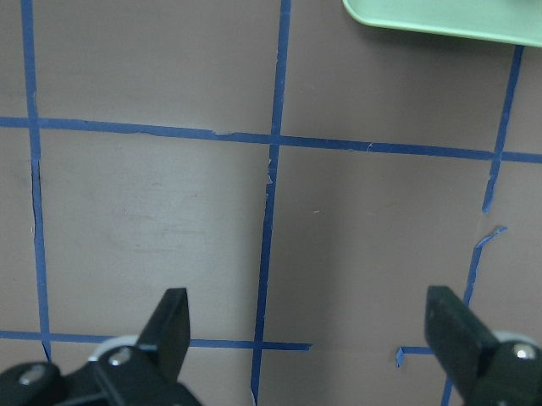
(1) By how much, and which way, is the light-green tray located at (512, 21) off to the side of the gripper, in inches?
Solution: Right by 8.5 in.
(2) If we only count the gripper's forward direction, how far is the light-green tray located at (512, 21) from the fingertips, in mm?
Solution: 276 mm.
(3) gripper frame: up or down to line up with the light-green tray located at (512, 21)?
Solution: Up.
